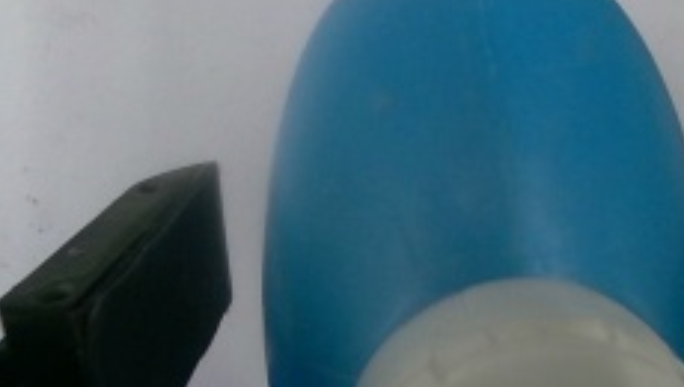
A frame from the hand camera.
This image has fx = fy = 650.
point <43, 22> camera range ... 23 centimetres.
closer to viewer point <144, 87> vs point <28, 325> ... Point <28, 325>.
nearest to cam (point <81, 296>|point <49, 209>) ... Point <81, 296>.
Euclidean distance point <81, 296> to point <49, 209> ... 19 centimetres.
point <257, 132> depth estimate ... 23 centimetres.
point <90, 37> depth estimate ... 23 centimetres.
